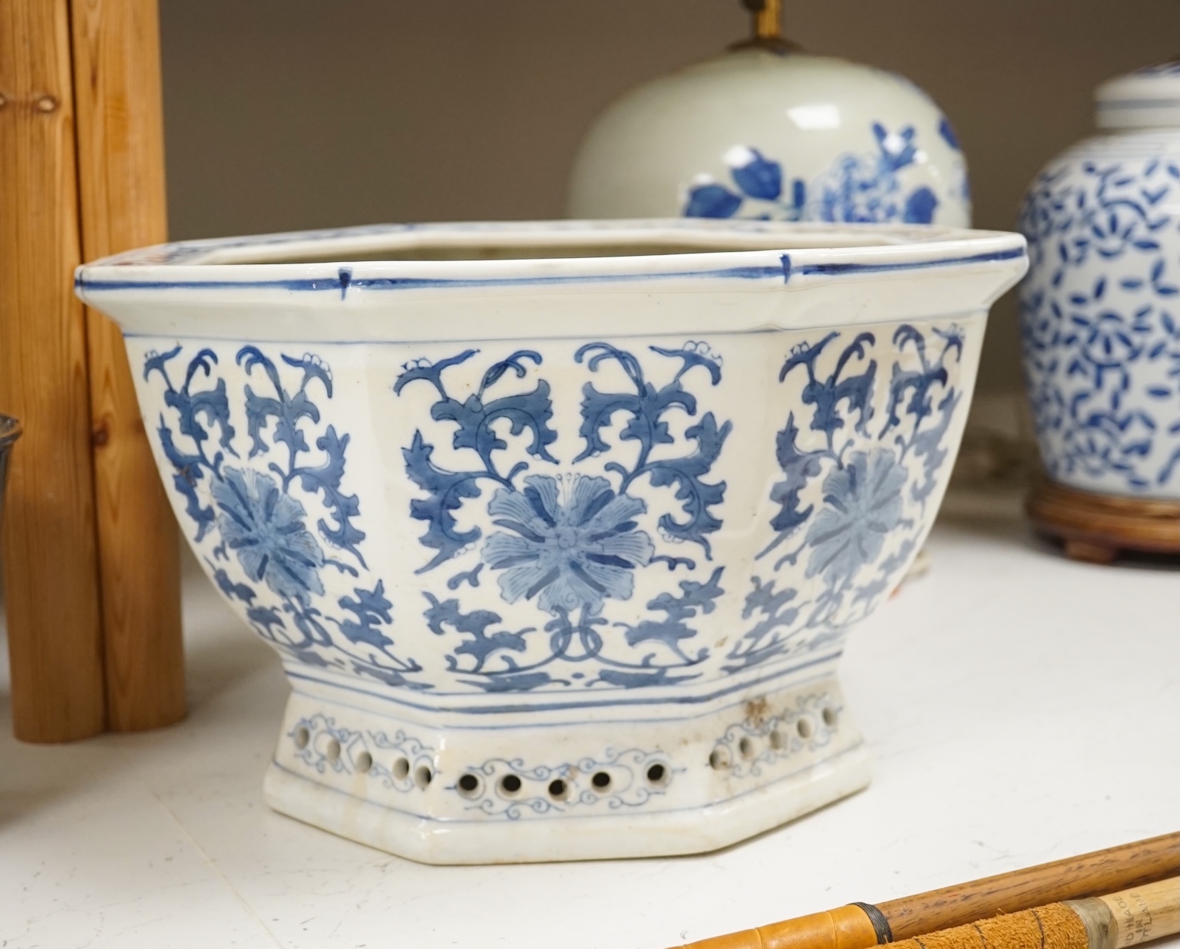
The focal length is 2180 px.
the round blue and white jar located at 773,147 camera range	1.22m.
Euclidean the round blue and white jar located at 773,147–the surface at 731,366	0.41m.
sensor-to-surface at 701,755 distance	0.91m.
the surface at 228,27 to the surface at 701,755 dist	0.76m.
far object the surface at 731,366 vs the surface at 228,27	The surface at 228,27.
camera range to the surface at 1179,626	1.23m.
